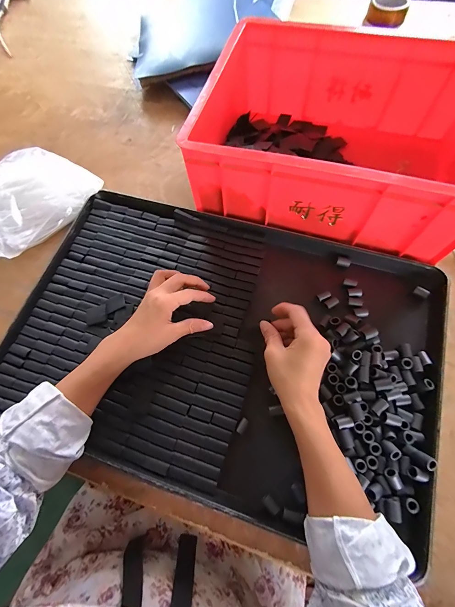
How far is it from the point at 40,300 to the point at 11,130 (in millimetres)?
475

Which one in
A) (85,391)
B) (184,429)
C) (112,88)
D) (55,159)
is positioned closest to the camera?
(85,391)

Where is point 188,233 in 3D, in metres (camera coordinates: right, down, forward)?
(-0.065, -0.113, 0.471)

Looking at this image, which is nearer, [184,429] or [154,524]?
[184,429]

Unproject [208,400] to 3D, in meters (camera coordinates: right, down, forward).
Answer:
(-0.025, 0.129, 0.361)

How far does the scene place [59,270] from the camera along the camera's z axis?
0.453 metres

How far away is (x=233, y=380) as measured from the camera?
1.216 feet

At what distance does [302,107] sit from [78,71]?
1.844 feet

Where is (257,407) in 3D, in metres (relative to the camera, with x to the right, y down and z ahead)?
(0.038, 0.136, 0.359)

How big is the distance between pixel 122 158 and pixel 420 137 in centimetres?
56.2

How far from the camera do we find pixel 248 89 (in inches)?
21.47

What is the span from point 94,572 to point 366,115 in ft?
2.708

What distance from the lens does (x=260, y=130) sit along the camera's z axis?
518mm

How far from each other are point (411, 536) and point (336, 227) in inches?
15.33

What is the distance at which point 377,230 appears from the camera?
0.410 metres

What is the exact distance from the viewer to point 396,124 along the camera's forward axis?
0.529 m

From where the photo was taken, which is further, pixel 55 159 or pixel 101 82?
pixel 101 82

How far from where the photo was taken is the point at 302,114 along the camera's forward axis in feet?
1.874

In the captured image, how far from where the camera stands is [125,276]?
0.445 meters

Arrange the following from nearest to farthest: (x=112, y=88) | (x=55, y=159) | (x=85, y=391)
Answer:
(x=85, y=391) → (x=55, y=159) → (x=112, y=88)

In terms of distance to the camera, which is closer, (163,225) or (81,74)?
(163,225)

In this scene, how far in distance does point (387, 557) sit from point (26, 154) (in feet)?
2.499

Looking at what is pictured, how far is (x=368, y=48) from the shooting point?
0.458m
